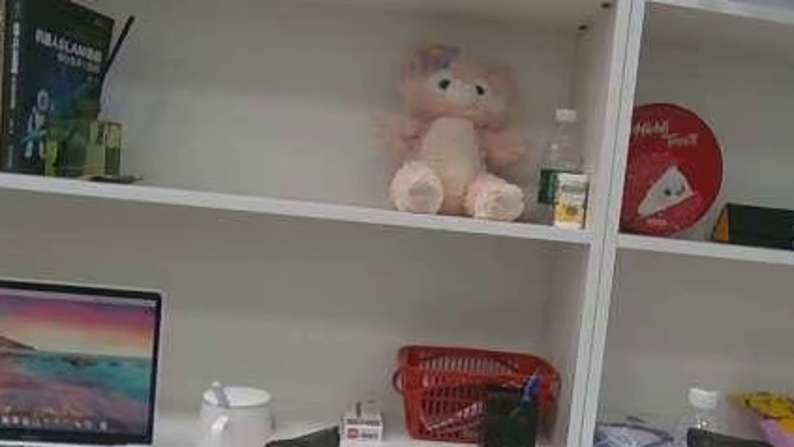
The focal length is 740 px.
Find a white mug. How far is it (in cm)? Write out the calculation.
Location: (235, 414)
Edges: (200, 425), (271, 433)
Size in pixels = √((271 − 200)² + (433 − 425)²) = 71 px
True size ≈ 8.7 cm
Depth = focal length × true size / size in pixels = 740 × 8.7 / 71 = 90.7 cm
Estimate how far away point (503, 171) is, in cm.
118.3
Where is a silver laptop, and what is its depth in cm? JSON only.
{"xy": [30, 376], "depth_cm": 93.3}
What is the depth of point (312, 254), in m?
1.252
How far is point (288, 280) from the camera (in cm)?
125.3
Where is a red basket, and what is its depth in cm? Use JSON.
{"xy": [443, 382], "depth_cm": 111.2}
